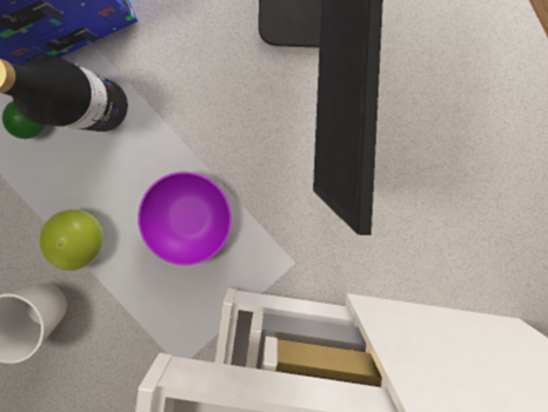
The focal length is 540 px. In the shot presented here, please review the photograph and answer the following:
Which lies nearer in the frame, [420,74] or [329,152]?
[329,152]

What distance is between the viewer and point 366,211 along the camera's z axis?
30.0cm

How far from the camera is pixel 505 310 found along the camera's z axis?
0.780 m

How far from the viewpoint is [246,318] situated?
0.771 meters

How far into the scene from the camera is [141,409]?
0.428m

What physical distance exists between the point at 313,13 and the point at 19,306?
58.6cm

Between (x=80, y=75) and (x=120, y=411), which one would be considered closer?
(x=80, y=75)

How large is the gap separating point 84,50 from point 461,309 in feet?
2.143

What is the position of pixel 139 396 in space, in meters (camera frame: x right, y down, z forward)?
(-0.106, 0.149, 0.427)

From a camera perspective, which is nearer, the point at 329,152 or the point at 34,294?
the point at 329,152

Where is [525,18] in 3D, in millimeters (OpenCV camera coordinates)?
(349, -261, 741)

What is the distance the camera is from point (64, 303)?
771 millimetres

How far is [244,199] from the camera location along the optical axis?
2.518 ft

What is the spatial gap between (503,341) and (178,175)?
1.512 feet

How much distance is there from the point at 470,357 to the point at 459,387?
0.099 metres

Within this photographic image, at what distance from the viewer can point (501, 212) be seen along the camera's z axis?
767 millimetres

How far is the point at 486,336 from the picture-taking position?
668 millimetres
